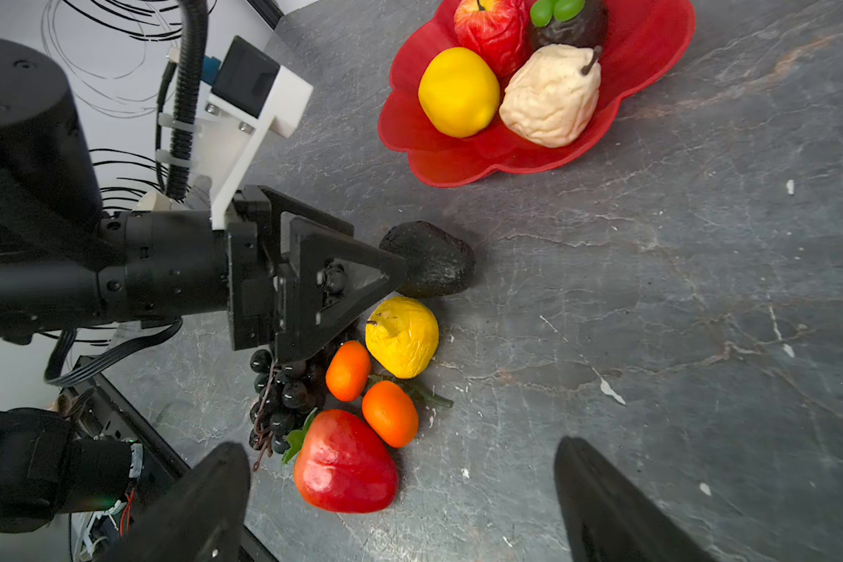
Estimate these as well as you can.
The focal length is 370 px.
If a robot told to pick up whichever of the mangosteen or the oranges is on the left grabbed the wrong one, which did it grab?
The mangosteen
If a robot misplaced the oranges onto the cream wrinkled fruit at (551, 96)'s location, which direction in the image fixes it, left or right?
Left
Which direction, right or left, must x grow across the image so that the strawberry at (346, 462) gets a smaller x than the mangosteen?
Right
